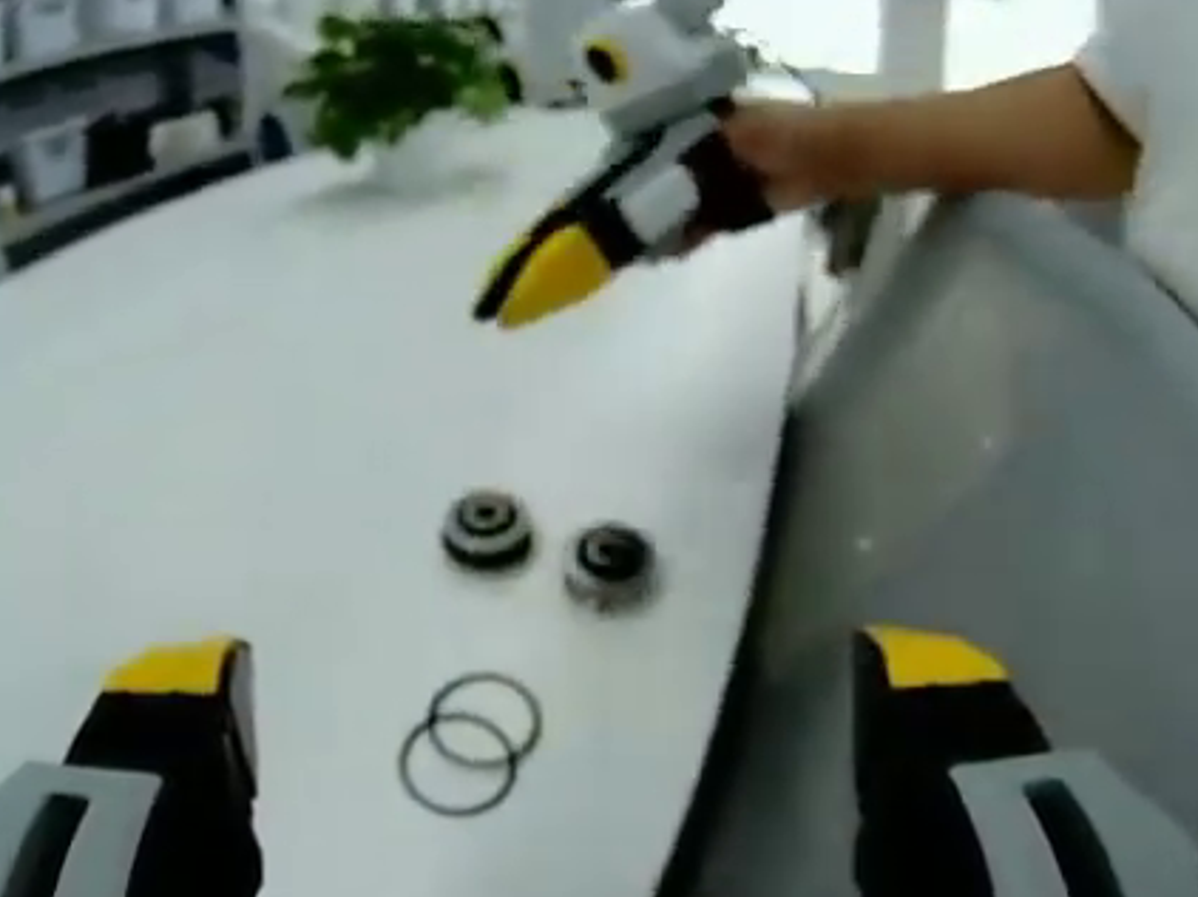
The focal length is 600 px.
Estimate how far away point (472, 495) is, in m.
0.290
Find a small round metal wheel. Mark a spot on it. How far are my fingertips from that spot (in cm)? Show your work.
Where the fingertips would meet: at (556, 645), depth ≈ 11.6 cm
Small round metal wheel: at (484, 523), depth ≈ 27.3 cm
Forward = object depth − fingertip depth = 27.3 − 11.6 = 15.7 cm
Right of the fingertips ≈ -2.9 cm
Down from the fingertips ≈ 1.6 cm
Straight-line distance = √(forward² + right² + down²) = √(15.7² + (-2.9)² + 1.6²) = 16.0 cm
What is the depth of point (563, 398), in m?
0.400
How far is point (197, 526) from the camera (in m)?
0.297
